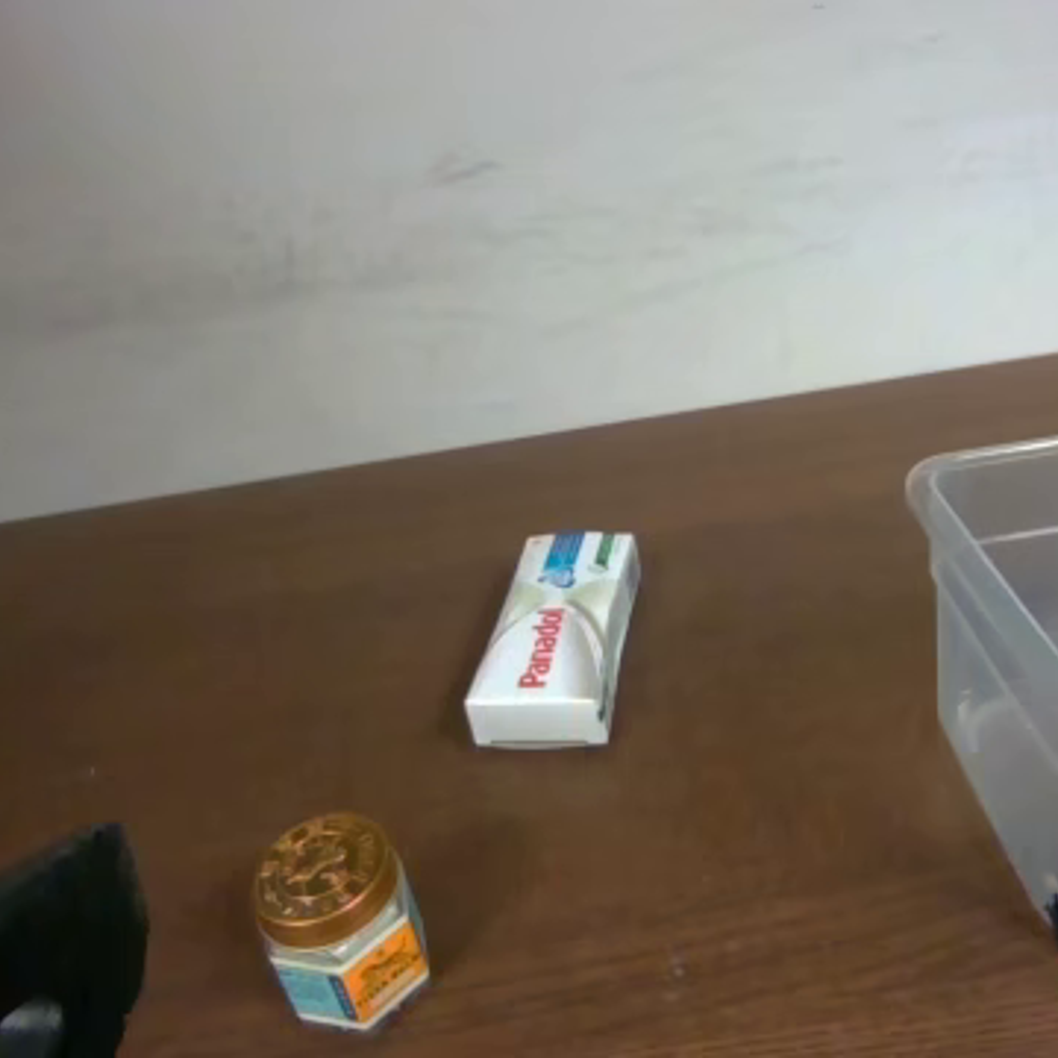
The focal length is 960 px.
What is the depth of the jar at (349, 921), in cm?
24.5
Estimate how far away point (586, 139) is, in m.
0.541
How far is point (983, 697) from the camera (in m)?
0.277
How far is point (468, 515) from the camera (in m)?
0.541
